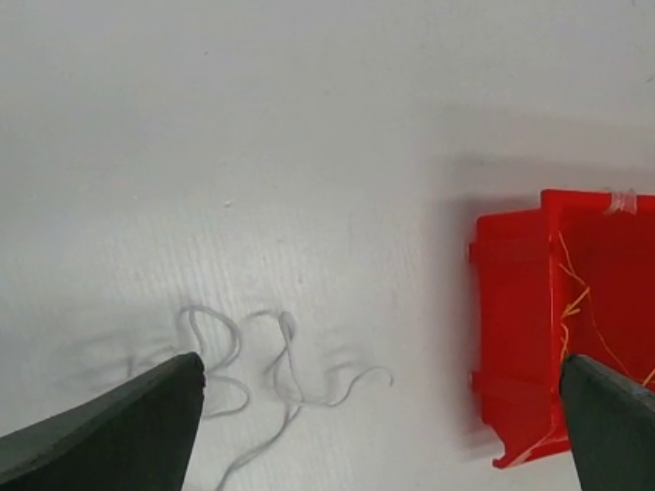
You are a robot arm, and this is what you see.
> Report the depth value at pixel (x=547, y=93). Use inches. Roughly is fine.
18 in.
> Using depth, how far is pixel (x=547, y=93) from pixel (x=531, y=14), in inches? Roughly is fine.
2 in.
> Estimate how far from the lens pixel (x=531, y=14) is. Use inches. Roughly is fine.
18 in.
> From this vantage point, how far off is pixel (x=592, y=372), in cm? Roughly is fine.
12 cm.
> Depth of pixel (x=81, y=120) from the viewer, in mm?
320 mm.
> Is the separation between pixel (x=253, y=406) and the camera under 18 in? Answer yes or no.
Yes.
